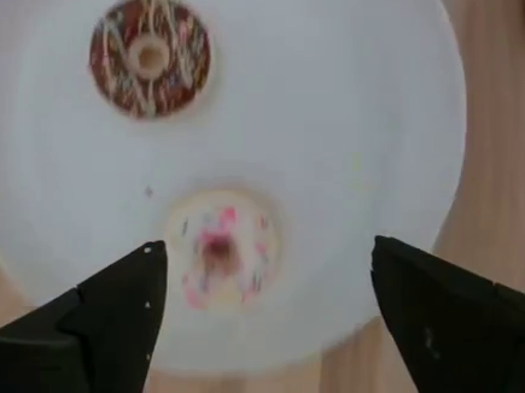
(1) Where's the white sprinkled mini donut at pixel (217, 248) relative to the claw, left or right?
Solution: left
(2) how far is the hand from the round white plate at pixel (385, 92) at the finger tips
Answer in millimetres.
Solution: approximately 89 millimetres
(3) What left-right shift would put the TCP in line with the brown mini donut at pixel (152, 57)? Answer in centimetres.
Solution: left: 3.9 centimetres
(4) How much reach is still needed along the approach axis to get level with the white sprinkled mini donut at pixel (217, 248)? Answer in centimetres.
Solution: approximately 4.6 centimetres
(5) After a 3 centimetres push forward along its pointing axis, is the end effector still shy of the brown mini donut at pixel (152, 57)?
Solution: yep
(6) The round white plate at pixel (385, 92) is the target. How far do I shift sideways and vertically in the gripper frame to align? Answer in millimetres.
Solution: right: 52 millimetres / up: 35 millimetres
